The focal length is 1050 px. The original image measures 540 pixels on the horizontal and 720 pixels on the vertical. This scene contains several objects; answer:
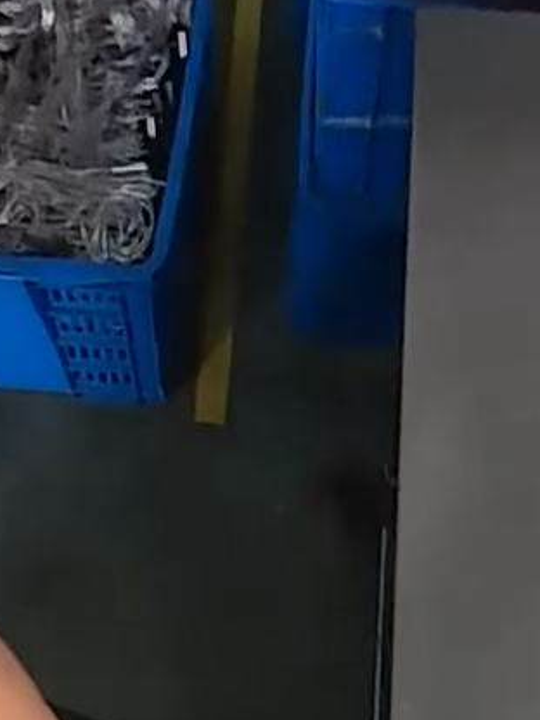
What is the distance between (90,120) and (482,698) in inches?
44.62

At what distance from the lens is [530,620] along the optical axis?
64.0 cm

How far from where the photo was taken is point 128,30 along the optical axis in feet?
5.176

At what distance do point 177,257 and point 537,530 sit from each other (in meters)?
1.112

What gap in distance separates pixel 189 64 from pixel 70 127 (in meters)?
0.197

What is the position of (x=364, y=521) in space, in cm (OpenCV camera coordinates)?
(12.4, 21.3, 136.7)

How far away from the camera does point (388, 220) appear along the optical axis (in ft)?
4.205

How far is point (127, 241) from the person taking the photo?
141.3cm

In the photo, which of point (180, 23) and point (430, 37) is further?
point (180, 23)

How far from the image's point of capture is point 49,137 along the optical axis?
1543mm

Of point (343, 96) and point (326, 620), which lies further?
point (326, 620)

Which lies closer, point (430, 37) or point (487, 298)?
point (487, 298)

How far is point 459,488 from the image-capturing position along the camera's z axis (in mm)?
661

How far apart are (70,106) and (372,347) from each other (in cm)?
58.0

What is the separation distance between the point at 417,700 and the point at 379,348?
2.576 feet

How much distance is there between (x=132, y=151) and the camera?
5.018 feet

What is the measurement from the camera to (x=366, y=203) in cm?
129.1

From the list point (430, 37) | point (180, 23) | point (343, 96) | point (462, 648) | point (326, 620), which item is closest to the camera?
point (462, 648)

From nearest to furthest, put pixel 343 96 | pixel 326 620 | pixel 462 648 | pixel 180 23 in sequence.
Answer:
pixel 462 648, pixel 343 96, pixel 326 620, pixel 180 23

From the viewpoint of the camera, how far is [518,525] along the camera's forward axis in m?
0.657

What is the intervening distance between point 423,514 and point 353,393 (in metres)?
0.754

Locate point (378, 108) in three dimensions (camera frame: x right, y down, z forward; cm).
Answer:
(11.8, -27.5, 121.1)

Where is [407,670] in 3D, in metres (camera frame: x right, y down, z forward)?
(0.084, 0.189, 0.624)
